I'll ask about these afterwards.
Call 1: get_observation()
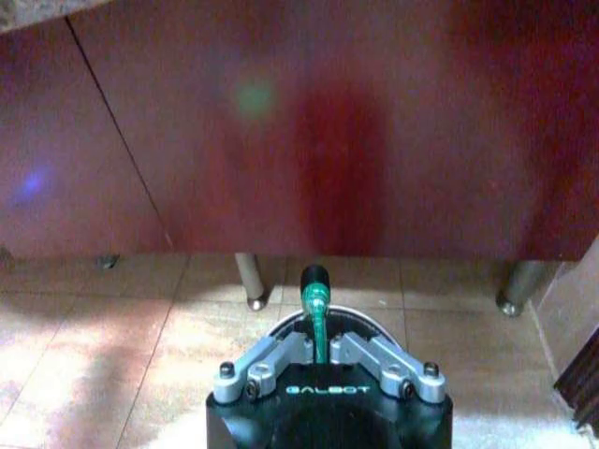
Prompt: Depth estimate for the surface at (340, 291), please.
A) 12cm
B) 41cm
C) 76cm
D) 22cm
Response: C

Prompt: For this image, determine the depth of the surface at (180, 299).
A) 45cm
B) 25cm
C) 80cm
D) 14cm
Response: C

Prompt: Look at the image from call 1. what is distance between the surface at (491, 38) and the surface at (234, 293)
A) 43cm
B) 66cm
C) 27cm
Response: B

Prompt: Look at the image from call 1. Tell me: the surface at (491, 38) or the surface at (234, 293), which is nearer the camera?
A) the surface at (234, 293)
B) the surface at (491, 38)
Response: B

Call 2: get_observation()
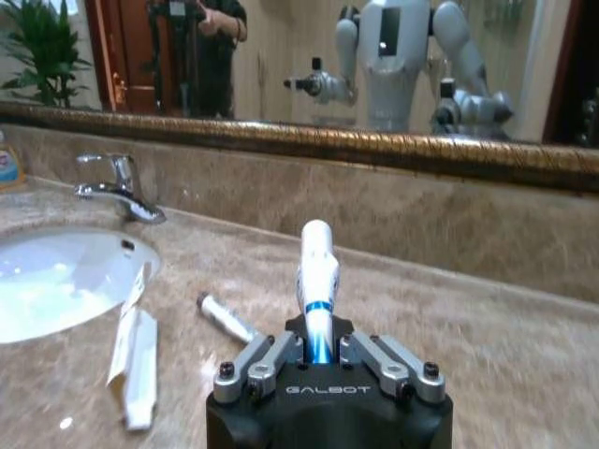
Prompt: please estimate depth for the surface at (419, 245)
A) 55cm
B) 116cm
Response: A

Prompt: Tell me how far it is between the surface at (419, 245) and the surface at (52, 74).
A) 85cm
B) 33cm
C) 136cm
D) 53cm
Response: C

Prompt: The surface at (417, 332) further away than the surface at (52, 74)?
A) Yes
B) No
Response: B

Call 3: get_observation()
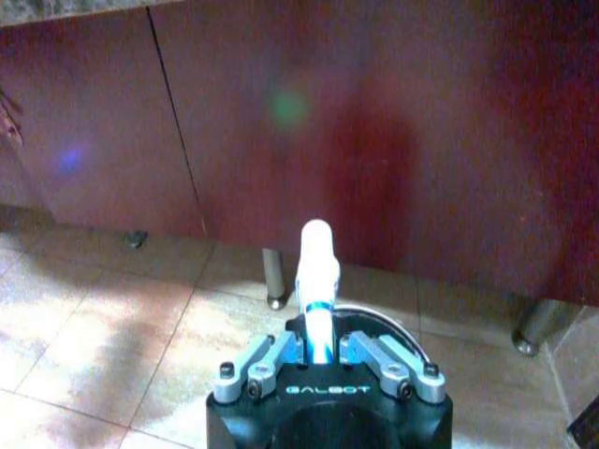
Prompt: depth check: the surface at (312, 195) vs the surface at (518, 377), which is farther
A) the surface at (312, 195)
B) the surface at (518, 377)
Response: B

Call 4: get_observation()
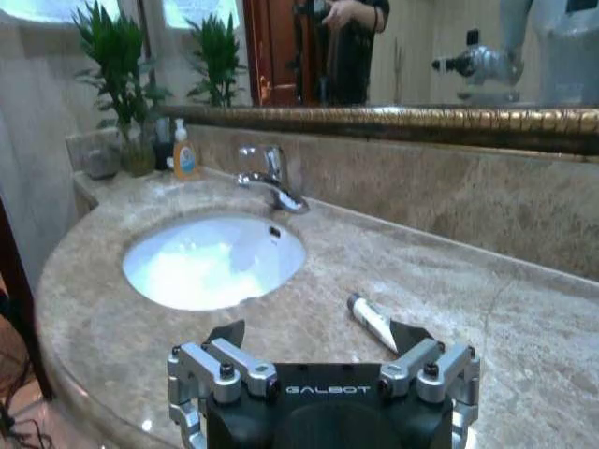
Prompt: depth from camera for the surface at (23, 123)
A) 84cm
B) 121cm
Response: B

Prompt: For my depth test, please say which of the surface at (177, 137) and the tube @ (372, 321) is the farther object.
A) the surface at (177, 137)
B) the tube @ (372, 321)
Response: A

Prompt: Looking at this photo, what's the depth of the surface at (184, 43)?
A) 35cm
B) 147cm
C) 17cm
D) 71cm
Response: B

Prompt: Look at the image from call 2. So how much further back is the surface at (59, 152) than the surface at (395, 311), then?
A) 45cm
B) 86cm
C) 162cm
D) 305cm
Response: A

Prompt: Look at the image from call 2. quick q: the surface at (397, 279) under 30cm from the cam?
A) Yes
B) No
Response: B

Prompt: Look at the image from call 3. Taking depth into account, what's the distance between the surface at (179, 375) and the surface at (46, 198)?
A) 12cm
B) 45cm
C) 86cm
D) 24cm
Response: B

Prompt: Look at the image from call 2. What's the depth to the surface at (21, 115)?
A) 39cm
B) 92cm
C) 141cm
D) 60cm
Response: B

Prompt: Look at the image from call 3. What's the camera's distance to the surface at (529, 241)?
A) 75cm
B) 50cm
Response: B

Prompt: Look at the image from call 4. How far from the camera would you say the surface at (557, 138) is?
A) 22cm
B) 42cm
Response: B

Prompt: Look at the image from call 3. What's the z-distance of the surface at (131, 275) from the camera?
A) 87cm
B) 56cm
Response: A

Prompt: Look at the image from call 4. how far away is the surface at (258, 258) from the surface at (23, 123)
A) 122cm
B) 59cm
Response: A

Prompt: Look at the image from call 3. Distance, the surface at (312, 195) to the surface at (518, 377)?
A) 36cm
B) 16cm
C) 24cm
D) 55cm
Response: D

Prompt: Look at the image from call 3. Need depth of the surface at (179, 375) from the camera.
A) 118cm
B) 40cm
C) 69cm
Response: C

